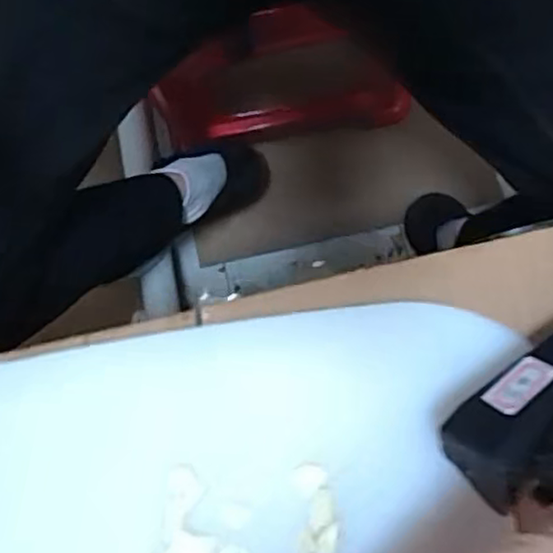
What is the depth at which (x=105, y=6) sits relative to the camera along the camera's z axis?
495mm

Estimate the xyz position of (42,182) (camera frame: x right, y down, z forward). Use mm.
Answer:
(-189, -81, 524)

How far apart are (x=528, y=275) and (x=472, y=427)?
0.262 feet

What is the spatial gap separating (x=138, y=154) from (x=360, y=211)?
1.218ft

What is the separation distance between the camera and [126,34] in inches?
19.93

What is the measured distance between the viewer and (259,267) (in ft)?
3.544

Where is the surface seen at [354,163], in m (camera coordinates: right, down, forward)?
(0.128, -0.192, 1.040)

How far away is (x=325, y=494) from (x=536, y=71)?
1.317ft

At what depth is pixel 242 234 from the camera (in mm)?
1092

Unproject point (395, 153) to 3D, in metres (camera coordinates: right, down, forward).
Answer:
(0.194, -0.206, 1.028)

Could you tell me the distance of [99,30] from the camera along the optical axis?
1.644 ft

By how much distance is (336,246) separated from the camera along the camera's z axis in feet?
3.512

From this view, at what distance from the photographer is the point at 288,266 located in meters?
1.075

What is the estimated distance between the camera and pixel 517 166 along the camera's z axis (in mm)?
547

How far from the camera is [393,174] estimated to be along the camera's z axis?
1036 mm
